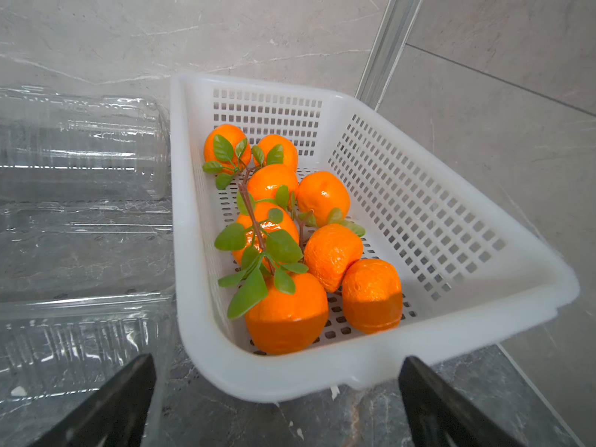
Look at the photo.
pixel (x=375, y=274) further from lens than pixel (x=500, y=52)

no

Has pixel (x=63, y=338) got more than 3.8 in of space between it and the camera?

yes

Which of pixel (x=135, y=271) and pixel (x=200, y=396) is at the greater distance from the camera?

pixel (x=135, y=271)

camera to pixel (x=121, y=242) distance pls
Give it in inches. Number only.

9.2

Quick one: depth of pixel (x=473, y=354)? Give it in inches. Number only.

9.8

